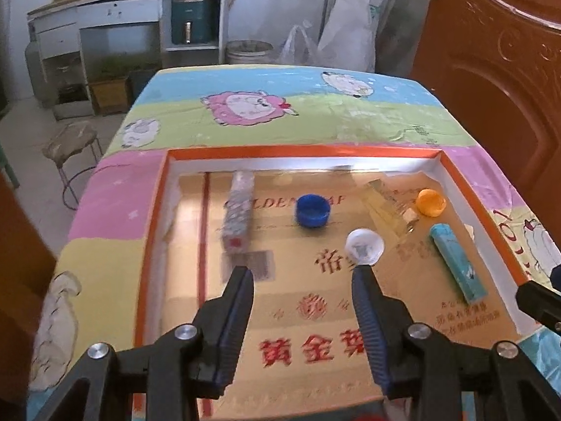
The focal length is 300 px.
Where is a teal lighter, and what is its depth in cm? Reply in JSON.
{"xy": [457, 263], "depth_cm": 23.3}
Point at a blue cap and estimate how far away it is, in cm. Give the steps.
Pixel: (311, 210)
Edge pixels: (312, 193), (312, 230)
Size in the image = 230 - 193 = 37 px
True size ≈ 3.3 cm
Depth = focal length * true size / size in the image = 300 * 3.3 / 37 = 26.8 cm
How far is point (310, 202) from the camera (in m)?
0.265
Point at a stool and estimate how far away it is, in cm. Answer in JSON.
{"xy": [73, 147], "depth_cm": 87.7}
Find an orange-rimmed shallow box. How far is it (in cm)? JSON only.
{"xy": [308, 149], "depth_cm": 29.6}
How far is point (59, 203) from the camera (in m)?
1.010
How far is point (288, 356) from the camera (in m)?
0.178
